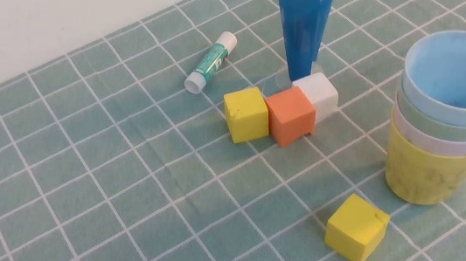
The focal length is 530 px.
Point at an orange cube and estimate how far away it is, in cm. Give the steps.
Position in the image: (292, 114)
Edge pixels: (279, 93), (301, 136)
Span in pixels = √((301 - 279)² + (136 - 93)²) = 48 px
Actual span ≈ 4.7 cm
Depth = focal length · actual span / span in pixels = 530 · 4.7 / 48 = 51.9 cm
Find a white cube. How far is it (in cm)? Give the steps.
Position in the image: (316, 86)
Edge pixels: (307, 76), (331, 114)
Span in pixels = √((331 - 307)² + (114 - 76)²) = 45 px
Actual span ≈ 4.4 cm
Depth = focal length · actual span / span in pixels = 530 · 4.4 / 45 = 51.8 cm
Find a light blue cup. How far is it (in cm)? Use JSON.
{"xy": [449, 66], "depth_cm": 39.9}
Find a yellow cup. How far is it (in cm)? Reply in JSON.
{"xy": [424, 178], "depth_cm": 41.2}
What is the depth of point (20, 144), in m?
0.54
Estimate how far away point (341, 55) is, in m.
0.58
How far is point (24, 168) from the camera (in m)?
0.52
